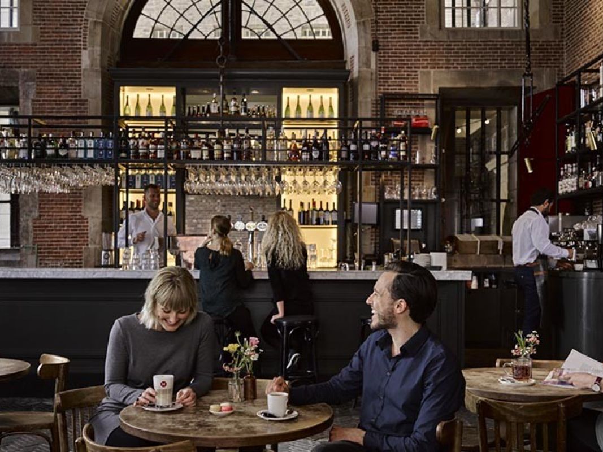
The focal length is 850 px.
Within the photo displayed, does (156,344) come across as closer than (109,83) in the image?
Yes

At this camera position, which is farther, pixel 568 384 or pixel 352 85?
pixel 352 85

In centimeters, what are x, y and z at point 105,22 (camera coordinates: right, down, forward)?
(-262, -272, 1135)

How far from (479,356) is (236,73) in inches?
184

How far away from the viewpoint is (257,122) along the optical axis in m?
11.2

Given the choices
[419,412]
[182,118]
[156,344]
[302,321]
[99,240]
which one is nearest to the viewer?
[419,412]

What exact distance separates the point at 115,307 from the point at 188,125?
396 centimetres

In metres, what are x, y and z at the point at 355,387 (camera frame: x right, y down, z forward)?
(0.22, 0.67, 3.53)

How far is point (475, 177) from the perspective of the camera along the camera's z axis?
13100 mm

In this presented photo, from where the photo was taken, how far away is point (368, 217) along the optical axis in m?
10.9

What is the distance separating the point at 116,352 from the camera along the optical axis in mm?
3874

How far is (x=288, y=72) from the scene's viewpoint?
1103 centimetres

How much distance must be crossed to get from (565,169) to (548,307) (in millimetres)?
1902

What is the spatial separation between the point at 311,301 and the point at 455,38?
18.0 ft

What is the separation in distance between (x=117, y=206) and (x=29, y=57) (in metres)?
4.28

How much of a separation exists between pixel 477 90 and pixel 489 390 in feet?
26.9

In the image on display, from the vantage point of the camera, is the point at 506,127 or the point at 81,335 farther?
the point at 506,127

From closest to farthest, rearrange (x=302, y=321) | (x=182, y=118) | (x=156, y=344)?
(x=156, y=344)
(x=302, y=321)
(x=182, y=118)

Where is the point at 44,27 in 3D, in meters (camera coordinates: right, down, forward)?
(-3.43, -2.66, 11.36)

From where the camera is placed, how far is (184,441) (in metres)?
2.67

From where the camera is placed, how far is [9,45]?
37.2 feet

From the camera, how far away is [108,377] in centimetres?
388

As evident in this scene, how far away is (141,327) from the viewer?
3928 mm
